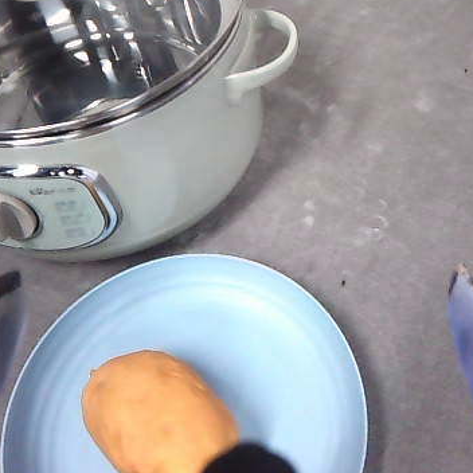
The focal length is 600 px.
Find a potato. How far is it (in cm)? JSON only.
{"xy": [152, 414], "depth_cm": 30.4}
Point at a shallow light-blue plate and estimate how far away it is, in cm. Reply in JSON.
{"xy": [257, 335], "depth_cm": 38.0}
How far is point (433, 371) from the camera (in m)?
0.36
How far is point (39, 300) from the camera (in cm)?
41.9
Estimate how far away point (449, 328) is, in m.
0.38
